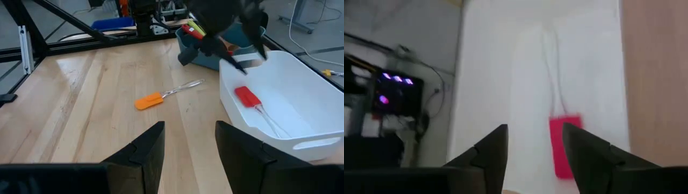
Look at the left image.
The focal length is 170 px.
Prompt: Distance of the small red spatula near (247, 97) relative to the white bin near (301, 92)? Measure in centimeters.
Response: 8.8 cm

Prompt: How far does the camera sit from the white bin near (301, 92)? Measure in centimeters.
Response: 30.0 cm

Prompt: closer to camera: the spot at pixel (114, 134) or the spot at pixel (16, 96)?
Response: the spot at pixel (114, 134)

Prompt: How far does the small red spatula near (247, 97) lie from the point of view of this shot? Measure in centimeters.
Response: 34.7 cm

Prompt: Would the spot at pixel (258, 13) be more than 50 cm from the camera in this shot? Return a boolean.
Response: false

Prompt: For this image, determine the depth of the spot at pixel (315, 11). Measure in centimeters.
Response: 274.3 cm

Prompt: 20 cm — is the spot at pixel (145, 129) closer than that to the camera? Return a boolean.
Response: false

